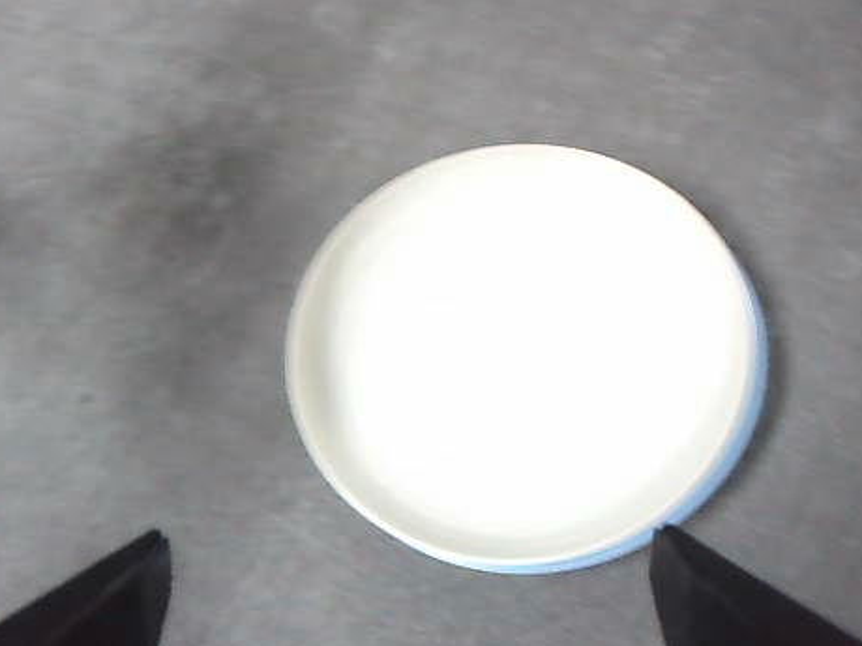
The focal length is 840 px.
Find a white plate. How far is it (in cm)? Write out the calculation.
Pixel: (527, 337)
Endpoints: (287, 358), (763, 358)
Span in pixels = 763 - 287 = 476 px
Physical span ≈ 21.7 cm
Depth = focal length * physical span / span in pixels = 840 * 21.7 / 476 = 38.3 cm
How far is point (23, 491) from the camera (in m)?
0.44
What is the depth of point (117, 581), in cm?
10.3
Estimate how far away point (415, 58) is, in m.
0.51
